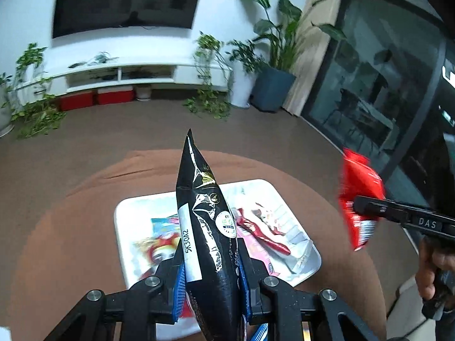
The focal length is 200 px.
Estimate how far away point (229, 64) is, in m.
1.899
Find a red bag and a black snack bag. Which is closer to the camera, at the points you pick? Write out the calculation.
Red bag: pixel (359, 179), depth: about 19.4 cm
Black snack bag: pixel (207, 221), depth: about 10.2 cm
Compare the depths: 10.2 < 19.4
Closer to the camera: black snack bag
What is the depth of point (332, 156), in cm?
201.4
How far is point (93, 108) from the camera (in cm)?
162.3
